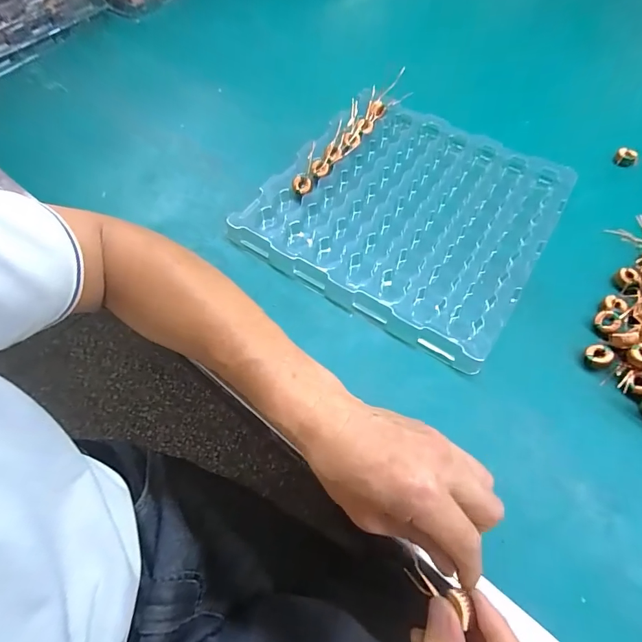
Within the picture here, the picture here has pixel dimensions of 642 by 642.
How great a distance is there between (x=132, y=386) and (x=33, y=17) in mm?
802

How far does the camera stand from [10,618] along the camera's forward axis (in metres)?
0.229

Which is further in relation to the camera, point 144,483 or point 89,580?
point 144,483

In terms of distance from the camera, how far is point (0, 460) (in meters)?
0.256

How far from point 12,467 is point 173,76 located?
565 mm

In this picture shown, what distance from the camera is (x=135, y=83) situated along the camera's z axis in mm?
576

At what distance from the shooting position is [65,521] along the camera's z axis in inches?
11.96

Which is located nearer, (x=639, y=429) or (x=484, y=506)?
(x=484, y=506)

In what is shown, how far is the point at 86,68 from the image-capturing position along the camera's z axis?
1.917ft

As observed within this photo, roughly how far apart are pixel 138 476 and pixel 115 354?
80.7 cm

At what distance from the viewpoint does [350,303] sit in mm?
387

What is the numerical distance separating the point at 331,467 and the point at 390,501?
40mm

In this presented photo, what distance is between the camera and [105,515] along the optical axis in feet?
1.093

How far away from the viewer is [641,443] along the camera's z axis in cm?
33.4

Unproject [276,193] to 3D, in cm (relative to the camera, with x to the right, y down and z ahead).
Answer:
(-4.9, -14.0, 44.1)

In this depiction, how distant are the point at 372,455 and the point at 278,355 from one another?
0.093m

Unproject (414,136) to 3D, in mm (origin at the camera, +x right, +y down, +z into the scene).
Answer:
(117, -232, 504)

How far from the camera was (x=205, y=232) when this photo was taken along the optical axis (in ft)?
1.451

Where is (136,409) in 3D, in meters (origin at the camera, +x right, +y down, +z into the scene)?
(-0.486, 0.232, 1.058)

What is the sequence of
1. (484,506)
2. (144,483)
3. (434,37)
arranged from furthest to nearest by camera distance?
(434,37) > (144,483) > (484,506)

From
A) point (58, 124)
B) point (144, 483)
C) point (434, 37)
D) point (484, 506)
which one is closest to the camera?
point (484, 506)

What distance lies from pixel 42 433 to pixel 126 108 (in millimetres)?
440

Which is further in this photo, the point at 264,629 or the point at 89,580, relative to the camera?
the point at 264,629
